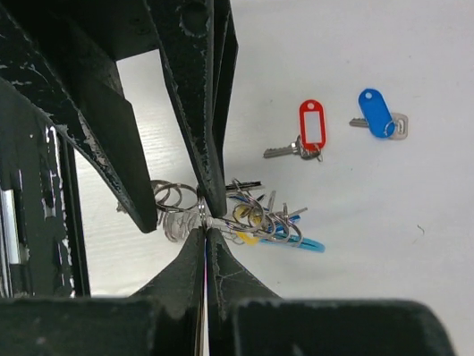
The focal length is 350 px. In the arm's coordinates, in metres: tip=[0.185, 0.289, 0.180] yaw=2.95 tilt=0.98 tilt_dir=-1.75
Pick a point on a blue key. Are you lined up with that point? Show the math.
Blue key: at (379, 115)
Spot straight below the gripper: (212, 230)
Error right in the image ~ 0.152 m
Error up in the image ~ 0.103 m
Image right, in the arm's axes = (cos(yaw), sin(yaw)) = (cos(2.95), sin(2.95)) = (-0.982, 0.190)
Image up, in the arm's axes = (-sin(yaw), cos(yaw)) = (-0.190, -0.982)
Move = error right * image right + error up * image up = 0.152 * (-0.982, 0.190) + 0.103 * (-0.190, -0.982) = (-0.169, -0.072) m
Goal = tip + move = (0.185, 0.289) + (-0.169, -0.072) = (0.016, 0.217) m
Distance to move = sqrt((-0.169)**2 + (-0.072)**2) = 0.184 m
Lined up (within 0.02 m)? 0.184 >= 0.02, so no
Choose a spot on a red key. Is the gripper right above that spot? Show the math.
Red key: at (309, 127)
Spot straight below the gripper: (212, 230)
Error right in the image ~ 0.090 m
Error up in the image ~ 0.094 m
Image right, in the arm's axes = (cos(yaw), sin(yaw)) = (cos(2.95), sin(2.95)) = (-0.982, 0.190)
Image up, in the arm's axes = (-sin(yaw), cos(yaw)) = (-0.190, -0.982)
Move = error right * image right + error up * image up = 0.090 * (-0.982, 0.190) + 0.094 * (-0.190, -0.982) = (-0.106, -0.075) m
Goal = tip + move = (0.185, 0.289) + (-0.106, -0.075) = (0.079, 0.214) m
Distance to move = sqrt((-0.106)**2 + (-0.075)**2) = 0.130 m
Lined up (within 0.02 m)? 0.130 >= 0.02, so no
